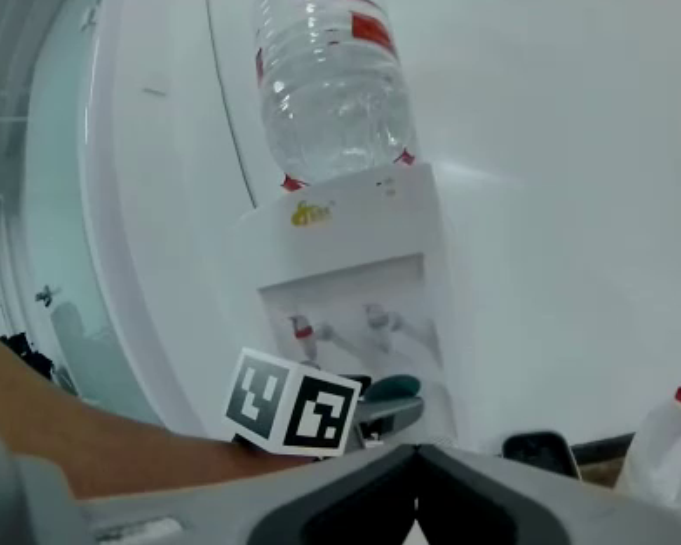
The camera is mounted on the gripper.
Taking depth into account, what's the distance between the cup near (392, 383) and the point at (436, 335)? (Unit: centimeters) Answer in a sentence. -> The actual distance between the cup near (392, 383) and the point at (436, 335) is close to 9.3 cm.
What's the depth of the cup near (392, 383) in this frame? (Unit: centimeters) Answer in a sentence. -> The cup near (392, 383) lies at roughly 33.4 cm from the camera.
does the point at (256, 382) sit further than 8.1 cm away from the lens -> yes
